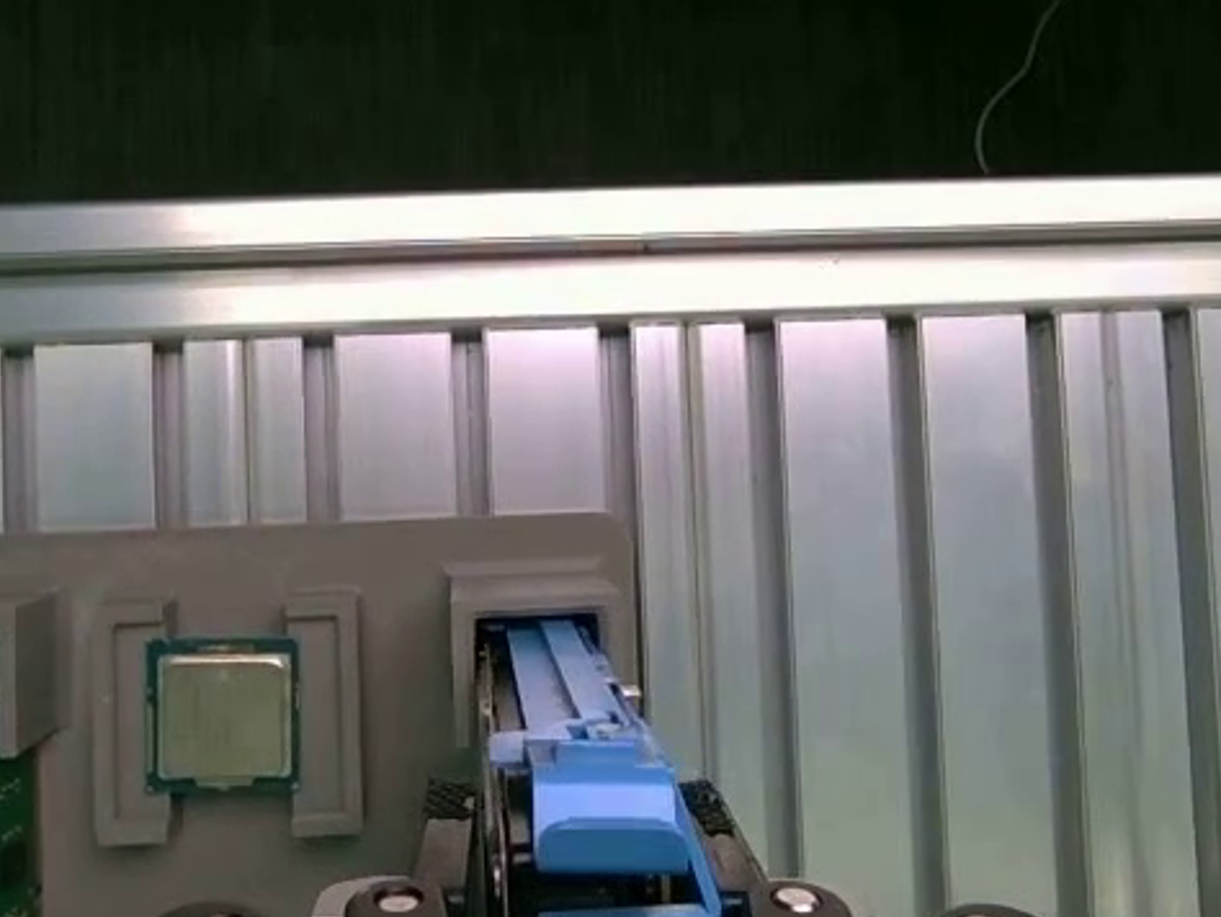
Input: Distance of the thin green memory stick at pixel (3, 838) relative to the processor chip at pixel (220, 696)? Answer in a sentence.
Output: The processor chip at pixel (220, 696) and the thin green memory stick at pixel (3, 838) are 6.0 centimeters apart.
Input: The processor chip less wide than 8 centimeters? Reply YES or NO.
Output: YES
